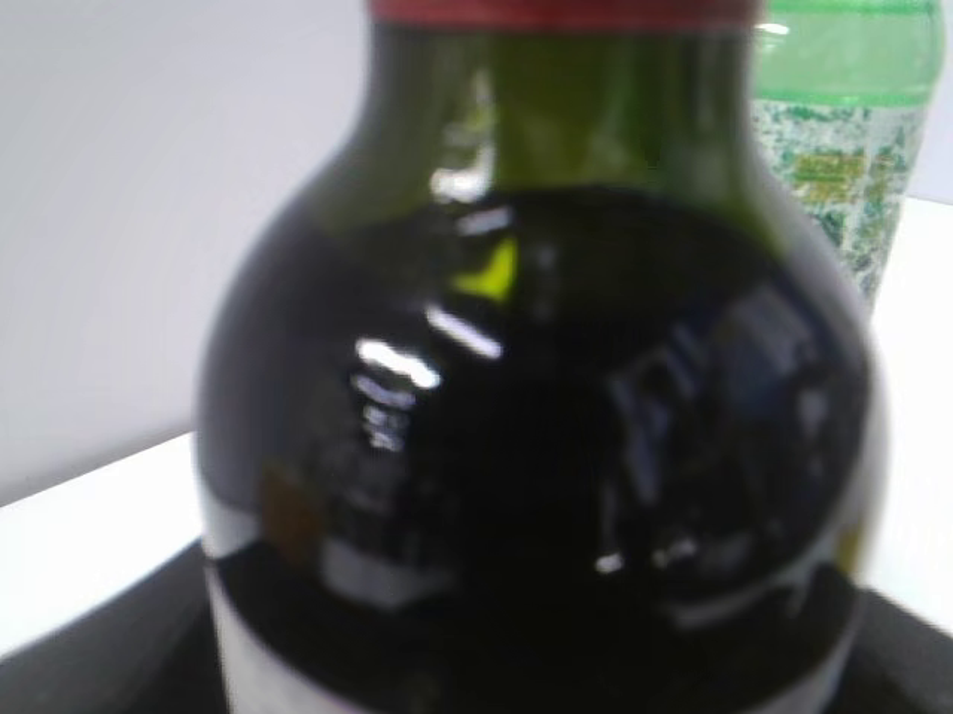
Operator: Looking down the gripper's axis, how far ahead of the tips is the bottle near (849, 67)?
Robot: 6.2 cm
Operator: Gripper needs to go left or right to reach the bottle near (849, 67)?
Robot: Right
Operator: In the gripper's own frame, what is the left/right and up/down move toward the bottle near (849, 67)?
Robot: Right by 7.4 cm; up by 7.1 cm
